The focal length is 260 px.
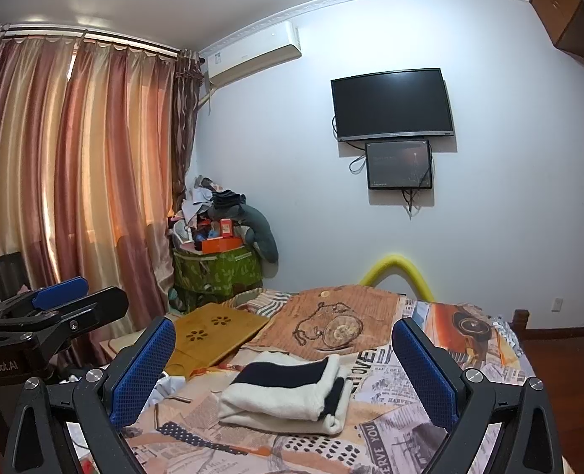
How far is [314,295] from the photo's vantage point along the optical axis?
0.96m

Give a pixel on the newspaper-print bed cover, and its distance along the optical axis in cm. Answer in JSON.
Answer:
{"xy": [398, 428], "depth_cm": 31.6}

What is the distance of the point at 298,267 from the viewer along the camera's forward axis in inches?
75.30

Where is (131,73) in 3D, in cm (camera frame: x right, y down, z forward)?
(-129.0, -137.9, 151.4)

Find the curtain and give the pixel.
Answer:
(59, 180)

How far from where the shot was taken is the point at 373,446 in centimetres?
29.2

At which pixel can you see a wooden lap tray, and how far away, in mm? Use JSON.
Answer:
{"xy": [210, 335], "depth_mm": 845}

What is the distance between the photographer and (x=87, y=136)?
1.26 metres

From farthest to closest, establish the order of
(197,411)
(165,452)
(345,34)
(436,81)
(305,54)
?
(305,54) > (345,34) > (436,81) > (197,411) > (165,452)

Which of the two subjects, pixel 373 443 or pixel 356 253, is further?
pixel 356 253

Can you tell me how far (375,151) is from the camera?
4.757 feet

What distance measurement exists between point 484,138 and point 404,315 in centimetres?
122.7

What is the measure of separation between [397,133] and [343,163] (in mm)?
414

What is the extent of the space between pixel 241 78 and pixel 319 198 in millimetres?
1276

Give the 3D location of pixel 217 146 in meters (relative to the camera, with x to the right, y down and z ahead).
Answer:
(-0.641, -0.805, 2.117)

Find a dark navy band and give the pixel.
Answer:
[283,374]

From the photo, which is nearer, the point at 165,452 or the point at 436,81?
the point at 165,452

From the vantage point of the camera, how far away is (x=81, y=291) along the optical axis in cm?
17.5

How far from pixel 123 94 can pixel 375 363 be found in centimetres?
226.2

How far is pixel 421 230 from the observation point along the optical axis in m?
1.46

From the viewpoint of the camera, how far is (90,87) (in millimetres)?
1195
